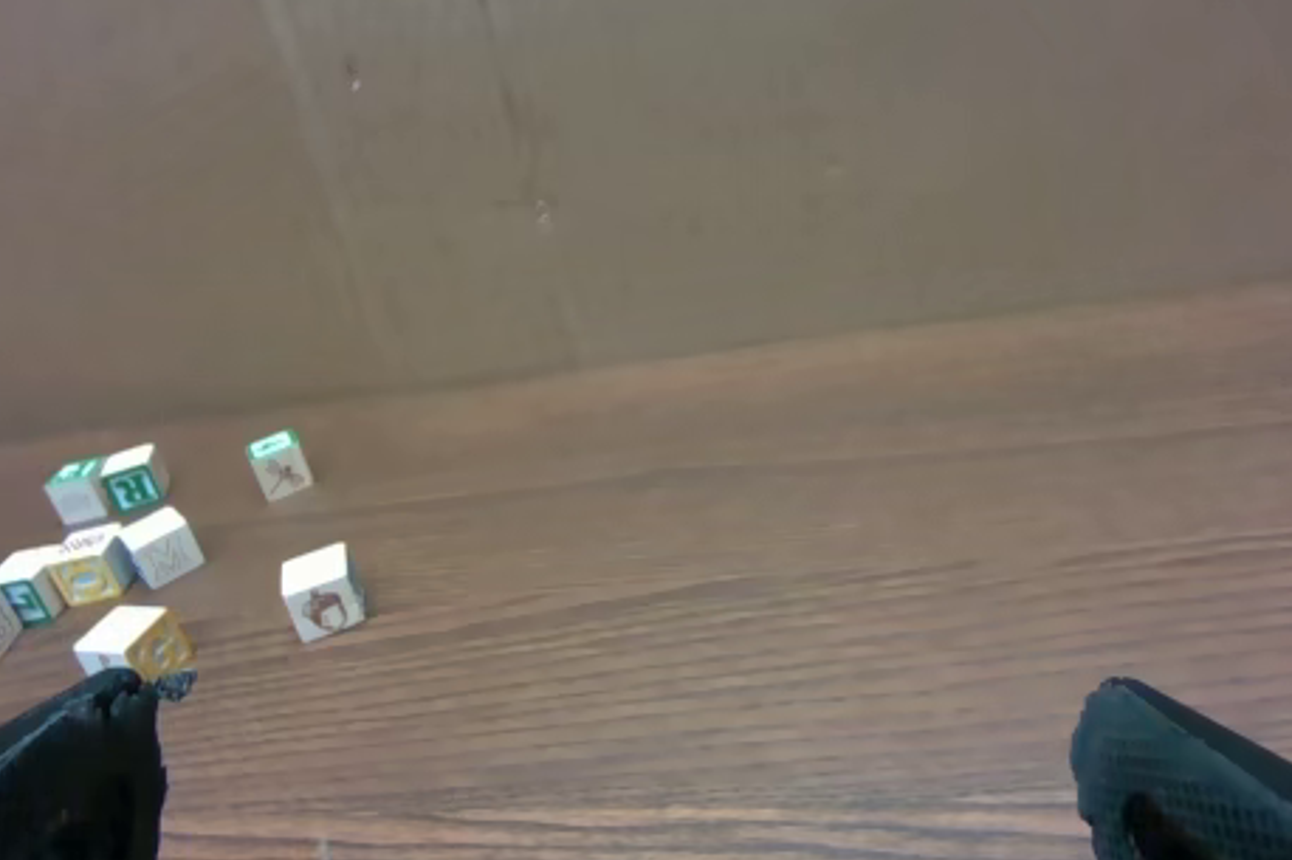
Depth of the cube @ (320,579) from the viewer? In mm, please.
about 419 mm
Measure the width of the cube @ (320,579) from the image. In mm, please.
about 33 mm
